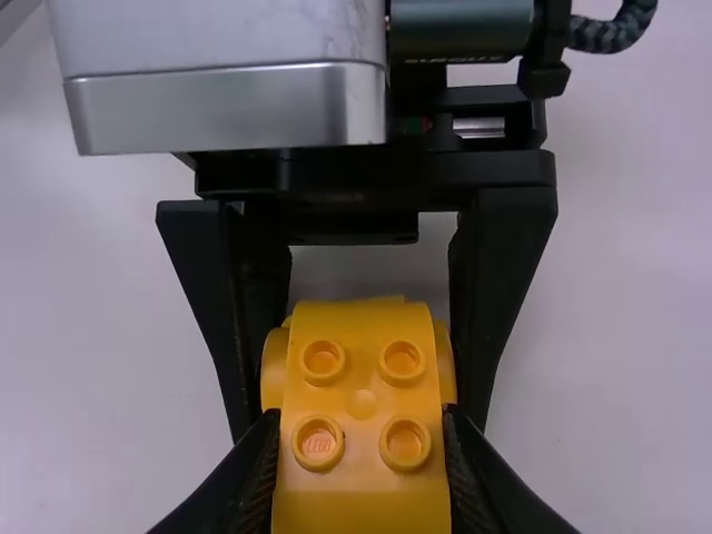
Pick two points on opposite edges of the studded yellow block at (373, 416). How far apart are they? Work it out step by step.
Actual span ~ 3.2 cm
Opposite edges: (282, 416), (441, 416)
Apparent span = 441 - 282 = 159 px
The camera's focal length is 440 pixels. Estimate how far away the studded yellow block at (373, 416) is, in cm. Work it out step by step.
Distance from the camera = focal length * actual span / apparent span = 440 * 3.2 / 159 = 8.9 cm
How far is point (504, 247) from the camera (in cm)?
9.9
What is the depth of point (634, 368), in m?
0.14
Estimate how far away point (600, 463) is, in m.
0.13
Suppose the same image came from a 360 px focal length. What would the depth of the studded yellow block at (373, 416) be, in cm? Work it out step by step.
Distance from the camera = focal length * actual span / apparent span = 360 * 3.2 / 159 = 7.2 cm
